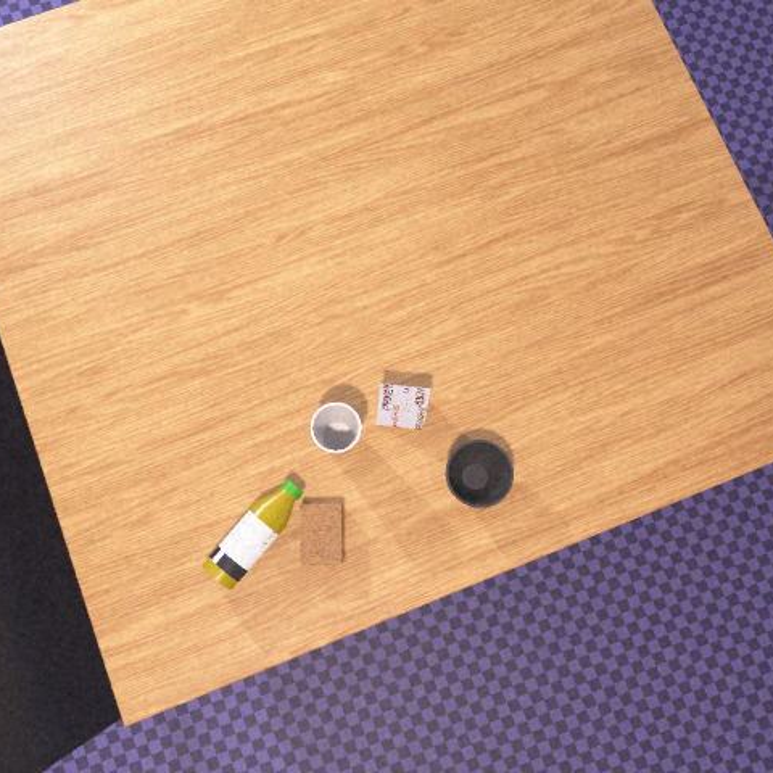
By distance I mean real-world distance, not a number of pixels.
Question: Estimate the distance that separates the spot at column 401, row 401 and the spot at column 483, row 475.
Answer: 6.3 inches.

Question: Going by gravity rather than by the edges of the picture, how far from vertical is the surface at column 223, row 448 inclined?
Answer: 90°.

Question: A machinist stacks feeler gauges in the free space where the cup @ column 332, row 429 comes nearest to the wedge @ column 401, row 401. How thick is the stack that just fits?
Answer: 1.3 inches.

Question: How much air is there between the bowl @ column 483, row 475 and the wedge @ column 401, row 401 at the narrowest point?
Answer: 2.5 inches.

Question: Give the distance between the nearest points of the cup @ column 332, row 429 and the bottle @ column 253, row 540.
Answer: 2.5 inches.

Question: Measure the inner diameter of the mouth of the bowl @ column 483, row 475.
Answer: 3.4 inches.

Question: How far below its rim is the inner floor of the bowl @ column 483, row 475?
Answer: 1.9 inches.

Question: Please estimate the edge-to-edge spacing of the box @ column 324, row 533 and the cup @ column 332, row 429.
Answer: 2.7 inches.

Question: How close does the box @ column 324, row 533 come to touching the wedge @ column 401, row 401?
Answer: 4.9 inches.

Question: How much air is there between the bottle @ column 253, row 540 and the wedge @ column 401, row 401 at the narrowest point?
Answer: 5.7 inches.

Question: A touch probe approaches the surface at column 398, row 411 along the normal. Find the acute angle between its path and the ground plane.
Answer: 33°.

